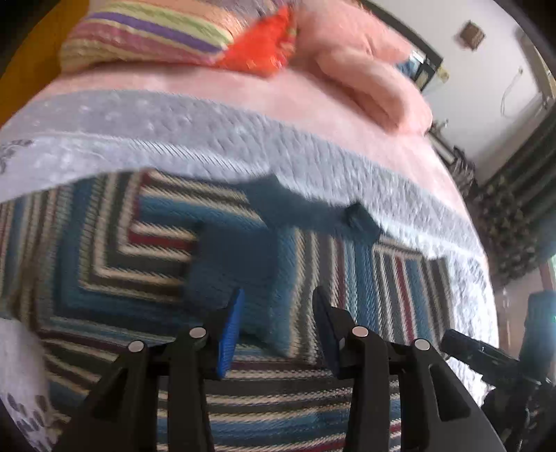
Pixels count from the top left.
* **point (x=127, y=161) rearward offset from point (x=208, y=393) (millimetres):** 73
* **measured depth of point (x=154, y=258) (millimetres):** 162
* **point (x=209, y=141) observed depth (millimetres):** 257
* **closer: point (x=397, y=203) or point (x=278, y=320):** point (x=278, y=320)
